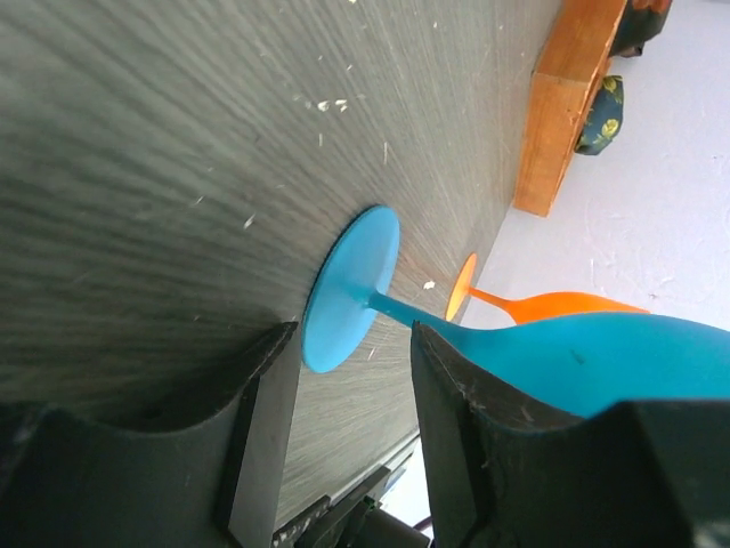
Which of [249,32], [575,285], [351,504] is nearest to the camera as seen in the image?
[249,32]

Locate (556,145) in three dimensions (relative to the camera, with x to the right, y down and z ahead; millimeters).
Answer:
(200, -136, 452)

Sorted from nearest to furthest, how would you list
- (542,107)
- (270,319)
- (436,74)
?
(270,319), (436,74), (542,107)

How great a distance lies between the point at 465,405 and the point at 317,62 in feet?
0.287

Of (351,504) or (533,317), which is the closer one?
(351,504)

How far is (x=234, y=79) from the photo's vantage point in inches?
3.49

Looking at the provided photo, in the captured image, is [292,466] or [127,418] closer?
[127,418]

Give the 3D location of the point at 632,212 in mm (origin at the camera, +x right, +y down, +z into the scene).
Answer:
(368, -89, 598)

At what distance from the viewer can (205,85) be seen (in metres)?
0.083

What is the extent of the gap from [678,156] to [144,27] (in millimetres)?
712

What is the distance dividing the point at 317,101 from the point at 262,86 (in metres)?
0.023

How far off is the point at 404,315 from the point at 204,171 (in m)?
0.121

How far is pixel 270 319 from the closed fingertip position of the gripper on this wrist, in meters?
0.028

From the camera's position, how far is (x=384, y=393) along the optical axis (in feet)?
1.080

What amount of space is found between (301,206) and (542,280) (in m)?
0.555

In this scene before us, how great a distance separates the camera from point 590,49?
37.0cm

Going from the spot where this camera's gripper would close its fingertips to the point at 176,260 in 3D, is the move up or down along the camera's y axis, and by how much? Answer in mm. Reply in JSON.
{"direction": "up", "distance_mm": 22}

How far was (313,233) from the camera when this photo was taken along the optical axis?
14.1 cm

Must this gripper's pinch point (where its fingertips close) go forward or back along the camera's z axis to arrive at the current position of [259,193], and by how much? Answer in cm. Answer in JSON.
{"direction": "back", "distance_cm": 4.0}

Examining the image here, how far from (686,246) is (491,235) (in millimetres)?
269

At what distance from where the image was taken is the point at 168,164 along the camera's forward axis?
0.269 ft

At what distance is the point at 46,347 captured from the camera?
0.241 feet

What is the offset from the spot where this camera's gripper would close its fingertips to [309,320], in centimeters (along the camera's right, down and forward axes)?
(-1.5, -0.3, 1.0)

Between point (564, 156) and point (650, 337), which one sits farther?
point (564, 156)

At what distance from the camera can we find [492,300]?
453mm

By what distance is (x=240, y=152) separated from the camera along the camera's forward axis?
0.098m

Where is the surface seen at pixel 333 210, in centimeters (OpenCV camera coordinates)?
(-0.8, -2.3, 14.8)
